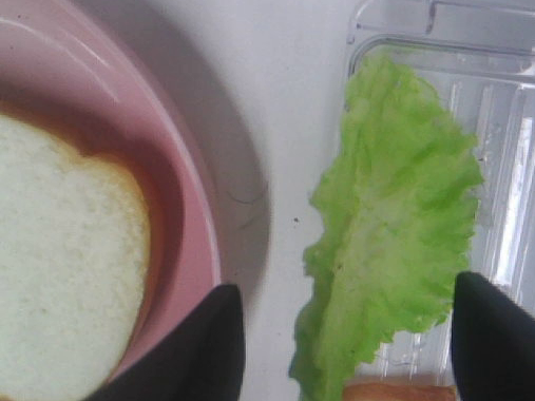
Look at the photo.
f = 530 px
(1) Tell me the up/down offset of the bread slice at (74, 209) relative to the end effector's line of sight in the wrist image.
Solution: Up by 4 millimeters.
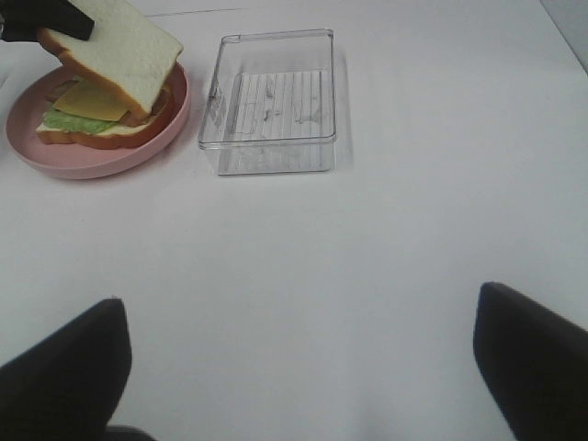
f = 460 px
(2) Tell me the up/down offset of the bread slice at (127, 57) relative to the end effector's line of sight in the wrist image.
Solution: Up by 44 millimeters.
